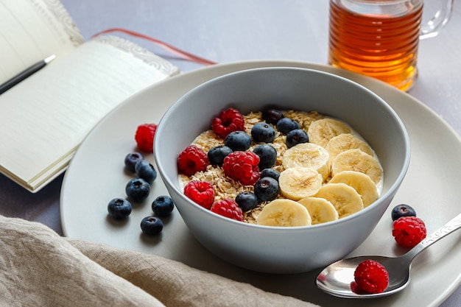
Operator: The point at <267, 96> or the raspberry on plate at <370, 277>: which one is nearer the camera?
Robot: the raspberry on plate at <370, 277>
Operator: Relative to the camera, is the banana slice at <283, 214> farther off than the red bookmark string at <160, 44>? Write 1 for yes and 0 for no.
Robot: 0
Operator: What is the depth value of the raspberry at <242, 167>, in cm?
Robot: Estimated at 53.0 centimeters.
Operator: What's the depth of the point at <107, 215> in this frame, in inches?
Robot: Maybe 21.7 inches.
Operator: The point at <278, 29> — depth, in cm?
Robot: Maybe 74.4 centimeters.
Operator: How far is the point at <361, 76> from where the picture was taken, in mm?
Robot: It's roughly 630 millimeters from the lens.
